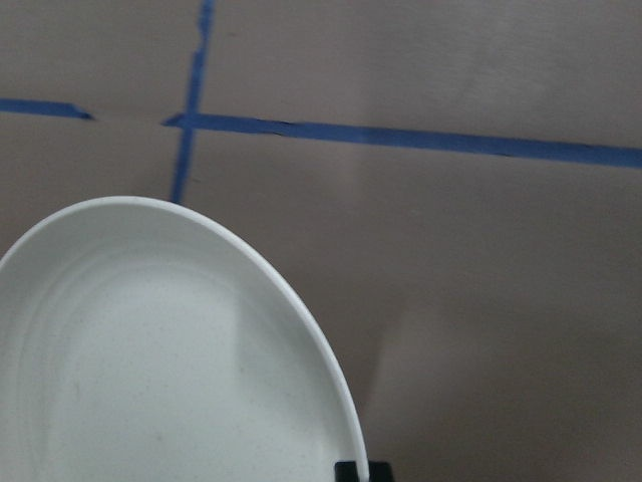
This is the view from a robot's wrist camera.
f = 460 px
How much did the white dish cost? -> Can't tell from the photo.
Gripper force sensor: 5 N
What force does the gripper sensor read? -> The gripper force sensor reads 5 N.
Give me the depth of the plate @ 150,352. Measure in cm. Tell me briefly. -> 19.5 centimetres from the camera.
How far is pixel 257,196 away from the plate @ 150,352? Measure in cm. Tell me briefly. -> Approximately 11.1 centimetres.
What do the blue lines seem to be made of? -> Adhesive tape.
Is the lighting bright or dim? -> Fairly dim.
